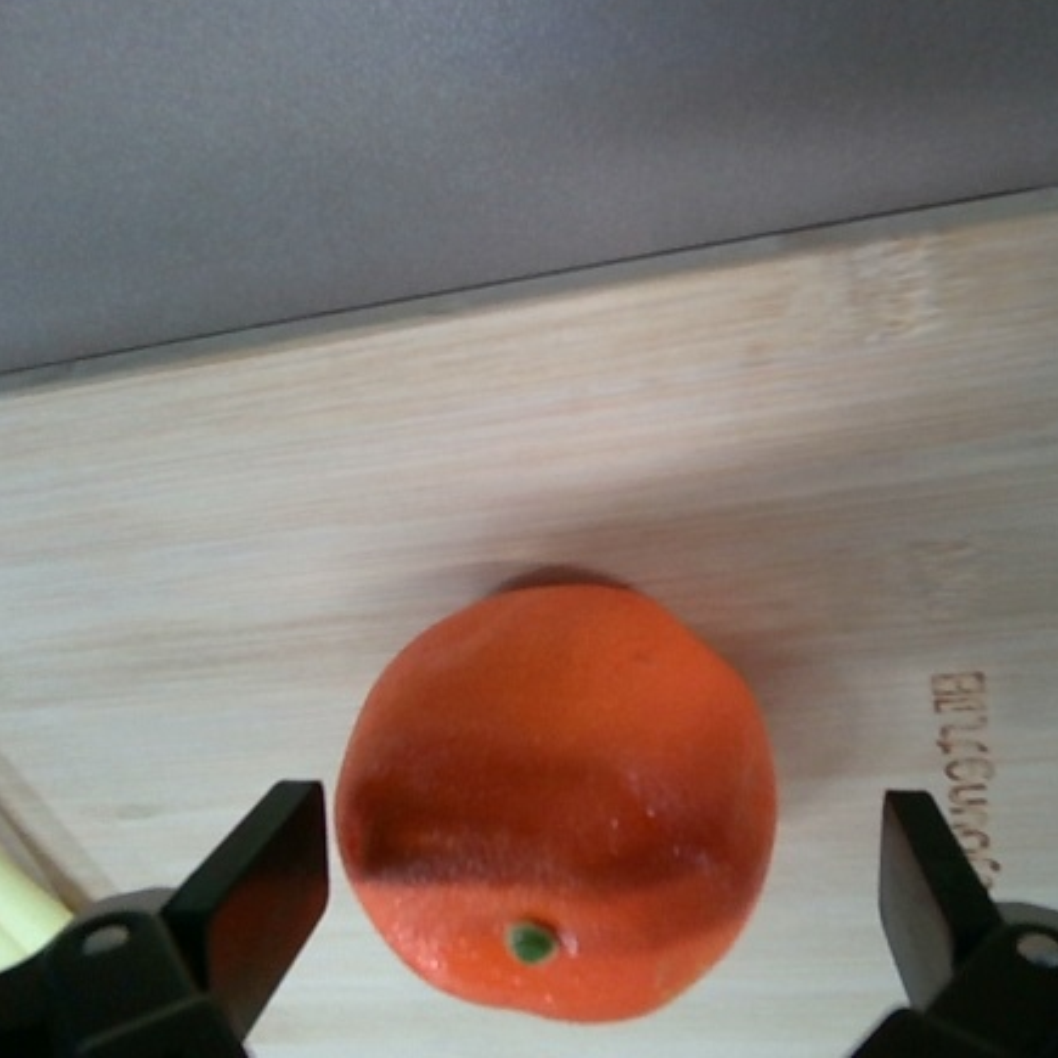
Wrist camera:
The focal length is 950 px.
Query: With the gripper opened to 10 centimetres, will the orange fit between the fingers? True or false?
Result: True
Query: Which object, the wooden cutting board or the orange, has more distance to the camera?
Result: wooden cutting board
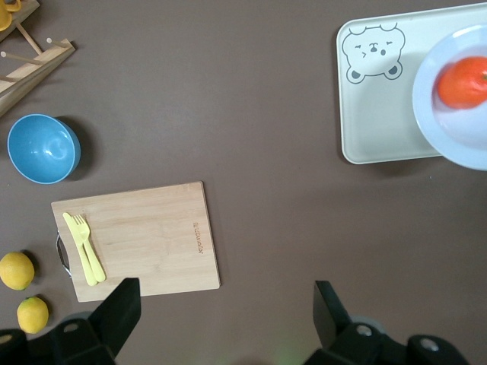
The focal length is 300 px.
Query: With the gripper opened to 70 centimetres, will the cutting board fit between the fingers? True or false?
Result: True
